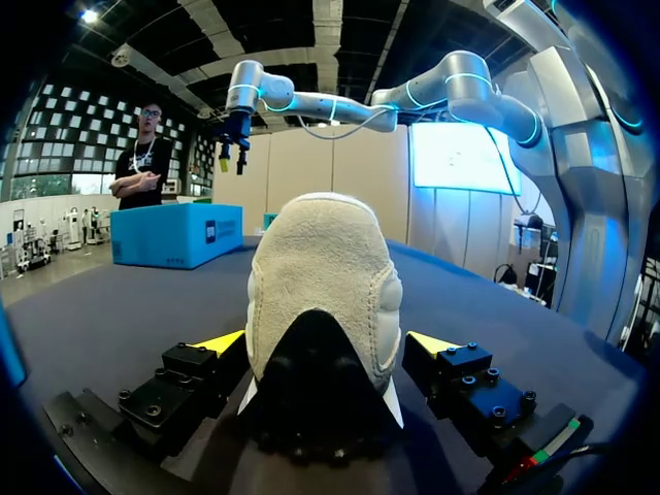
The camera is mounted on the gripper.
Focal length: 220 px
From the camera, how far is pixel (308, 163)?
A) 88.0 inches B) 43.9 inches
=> A) 88.0 inches
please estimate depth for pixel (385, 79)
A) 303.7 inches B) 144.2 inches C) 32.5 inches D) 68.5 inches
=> B) 144.2 inches
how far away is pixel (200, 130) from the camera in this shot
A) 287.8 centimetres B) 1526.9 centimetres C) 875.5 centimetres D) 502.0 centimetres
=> D) 502.0 centimetres
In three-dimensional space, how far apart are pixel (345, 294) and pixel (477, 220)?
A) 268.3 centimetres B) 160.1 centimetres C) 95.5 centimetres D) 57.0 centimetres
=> A) 268.3 centimetres
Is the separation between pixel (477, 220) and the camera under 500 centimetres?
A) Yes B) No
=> A) Yes
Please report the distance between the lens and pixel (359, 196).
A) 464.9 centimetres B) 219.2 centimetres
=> B) 219.2 centimetres
